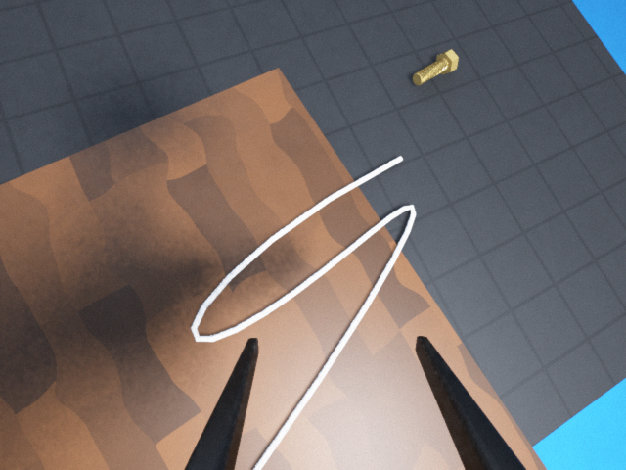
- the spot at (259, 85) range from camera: 29cm
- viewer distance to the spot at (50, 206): 24cm
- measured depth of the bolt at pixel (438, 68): 31cm
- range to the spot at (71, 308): 23cm
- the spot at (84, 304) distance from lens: 23cm
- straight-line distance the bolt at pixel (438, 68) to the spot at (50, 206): 36cm
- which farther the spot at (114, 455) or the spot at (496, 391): The spot at (496, 391)
